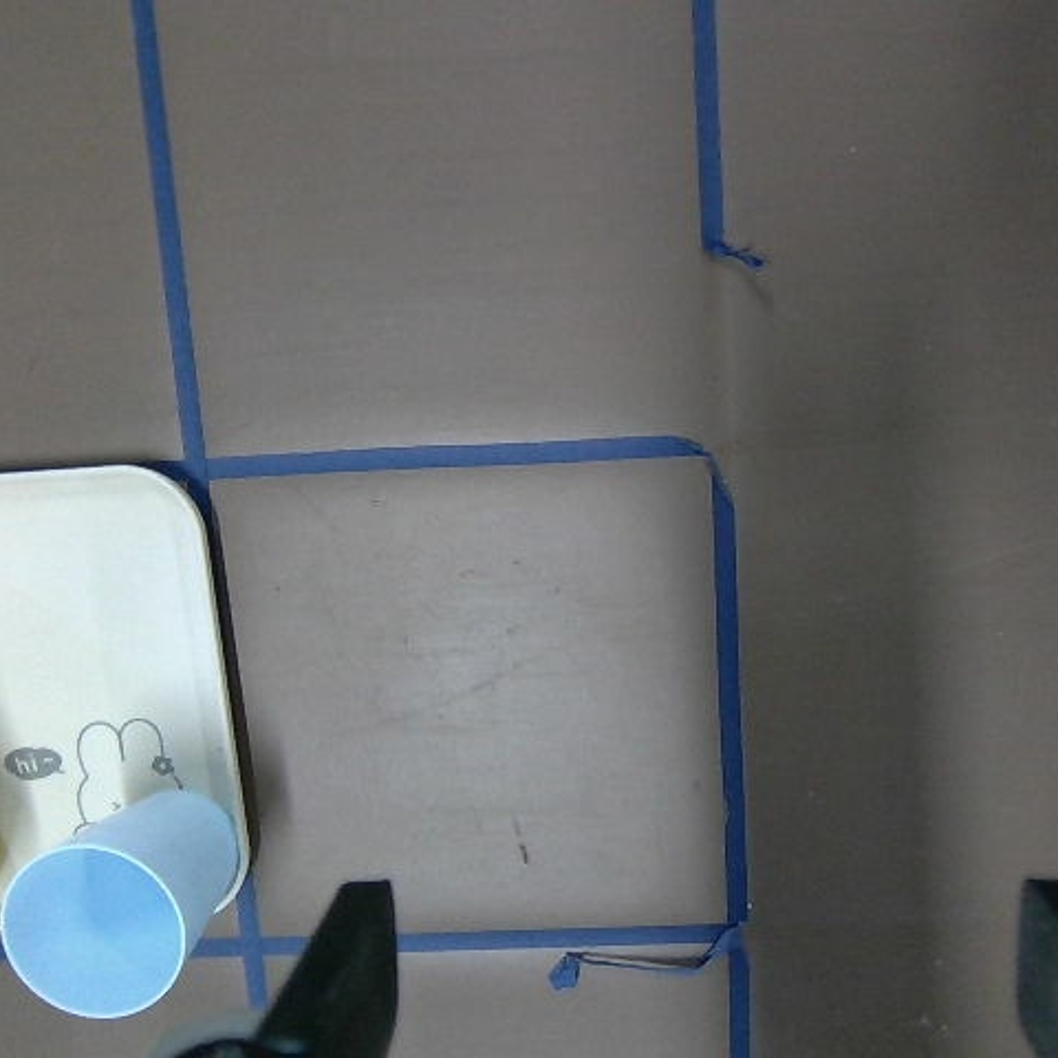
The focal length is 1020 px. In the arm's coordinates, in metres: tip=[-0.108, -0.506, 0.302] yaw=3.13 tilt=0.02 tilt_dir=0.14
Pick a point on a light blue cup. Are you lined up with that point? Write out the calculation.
Light blue cup: at (106, 915)
Where the gripper would land: (684, 578)
Offset right in the image ≈ -0.267 m
Offset up in the image ≈ -0.146 m
Image right, in the arm's axes = (cos(yaw), sin(yaw)) = (cos(3.13), sin(3.13)) = (-1.000, 0.012)
Image up, in the arm's axes = (-sin(yaw), cos(yaw)) = (-0.012, -1.000)
Move = offset right × image right + offset up × image up = -0.267 × (-1.000, 0.012) + (-0.146) × (-0.012, -1.000) = (0.269, 0.143) m
New position = tip + move = (-0.108, -0.506) + (0.269, 0.143) = (0.161, -0.363) m
Length of the move = √(0.269² + 0.143²) = 0.305 m
Lined up (within 0.02 m)? 0.305 ≥ 0.02, so no
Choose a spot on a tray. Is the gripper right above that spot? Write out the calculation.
Tray: at (76, 671)
Where the gripper would land: (684, 578)
Offset right in the image ≈ -0.290 m
Offset up in the image ≈ -0.038 m
Image right, in the arm's axes = (cos(yaw), sin(yaw)) = (cos(3.13), sin(3.13)) = (-1.000, 0.012)
Image up, in the arm's axes = (-sin(yaw), cos(yaw)) = (-0.012, -1.000)
Move = offset right × image right + offset up × image up = -0.290 × (-1.000, 0.012) + (-0.038) × (-0.012, -1.000) = (0.290, 0.035) m
New position = tip + move = (-0.108, -0.506) + (0.290, 0.035) = (0.182, -0.471) m
Length of the move = √(0.290² + 0.035²) = 0.292 m
Lined up (within 0.02 m)? 0.292 ≥ 0.02, so no
